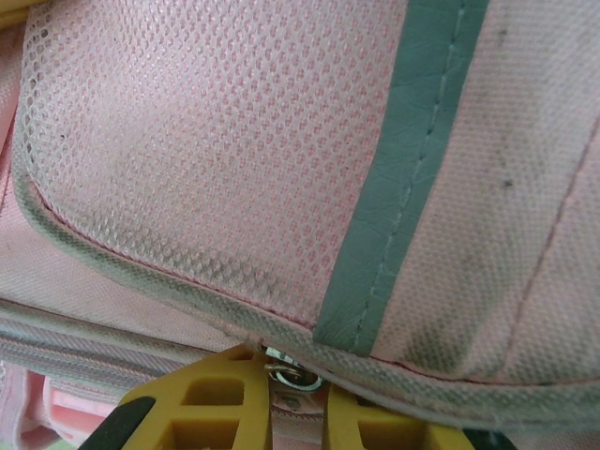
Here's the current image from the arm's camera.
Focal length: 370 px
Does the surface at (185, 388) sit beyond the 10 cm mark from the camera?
No
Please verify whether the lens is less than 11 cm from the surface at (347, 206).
Yes
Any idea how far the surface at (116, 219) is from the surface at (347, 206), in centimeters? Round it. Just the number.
4
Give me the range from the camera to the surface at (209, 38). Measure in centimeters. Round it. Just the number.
6
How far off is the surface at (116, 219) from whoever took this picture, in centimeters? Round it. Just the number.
7
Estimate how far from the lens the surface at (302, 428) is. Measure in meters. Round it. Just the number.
0.08
